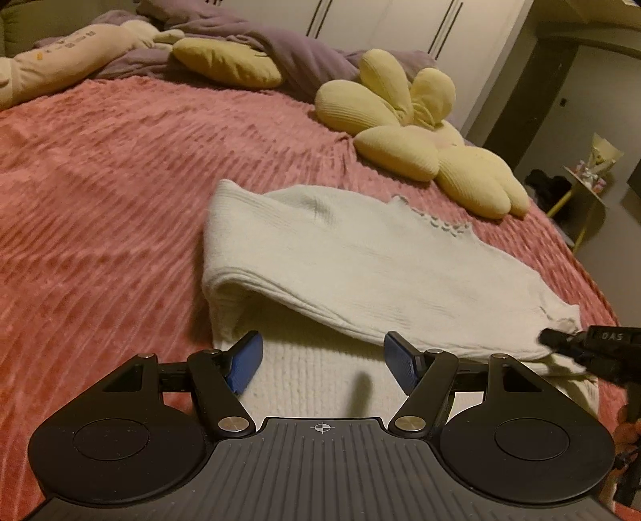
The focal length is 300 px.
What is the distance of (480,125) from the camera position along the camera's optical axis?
120.61 inches

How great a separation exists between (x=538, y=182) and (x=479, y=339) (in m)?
2.29

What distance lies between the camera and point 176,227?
0.740 ft

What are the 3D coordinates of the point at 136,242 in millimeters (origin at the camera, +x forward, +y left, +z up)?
(197, 142, 17)

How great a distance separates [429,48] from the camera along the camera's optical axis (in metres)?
1.49

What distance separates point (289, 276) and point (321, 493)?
0.13 metres

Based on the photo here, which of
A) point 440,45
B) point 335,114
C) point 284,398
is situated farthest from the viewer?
point 440,45

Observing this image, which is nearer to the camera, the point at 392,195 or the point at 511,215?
the point at 392,195

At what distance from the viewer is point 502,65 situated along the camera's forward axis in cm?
143.6

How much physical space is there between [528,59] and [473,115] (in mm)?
2097

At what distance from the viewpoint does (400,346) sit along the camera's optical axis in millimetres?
123

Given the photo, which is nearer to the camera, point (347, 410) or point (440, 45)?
point (347, 410)

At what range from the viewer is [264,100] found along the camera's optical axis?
54.0cm

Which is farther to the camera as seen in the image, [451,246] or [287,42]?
[287,42]

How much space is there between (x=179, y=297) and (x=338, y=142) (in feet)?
1.33

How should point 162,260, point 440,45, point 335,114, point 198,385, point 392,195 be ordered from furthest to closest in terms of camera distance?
point 440,45 → point 335,114 → point 392,195 → point 162,260 → point 198,385

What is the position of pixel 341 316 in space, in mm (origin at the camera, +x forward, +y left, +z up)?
(173, -11, -30)

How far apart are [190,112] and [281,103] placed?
220 mm

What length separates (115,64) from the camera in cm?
45.5

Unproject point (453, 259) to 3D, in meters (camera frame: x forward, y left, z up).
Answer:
(0.312, -0.147, 0.006)

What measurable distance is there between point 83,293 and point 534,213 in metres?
0.86

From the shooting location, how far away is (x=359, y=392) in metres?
0.16

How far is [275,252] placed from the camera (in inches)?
7.07
